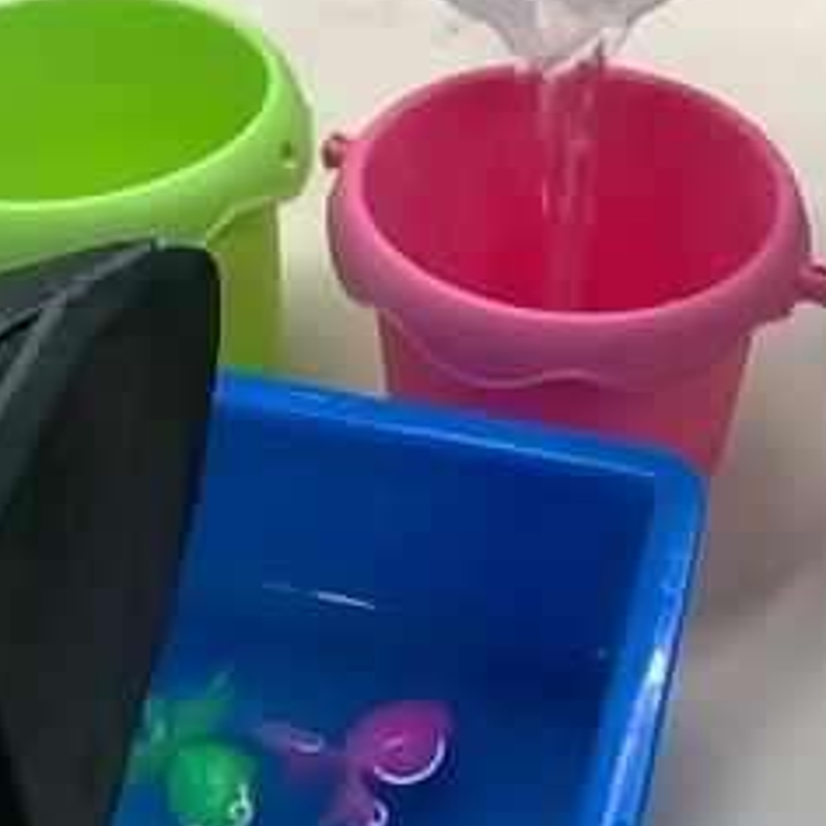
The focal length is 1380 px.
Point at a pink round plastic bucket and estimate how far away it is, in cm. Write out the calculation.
Location: (470, 320)
Opposite edges: (332, 190), (799, 301)
Apparent size = √((799 − 332)² + (301 − 190)²) = 480 px
Actual size ≈ 10.3 cm
Distance from the camera = focal length × actual size / apparent size = 1380 × 10.3 / 480 = 29.6 cm
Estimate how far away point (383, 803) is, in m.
0.27
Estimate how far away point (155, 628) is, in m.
0.08
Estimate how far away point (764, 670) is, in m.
0.31
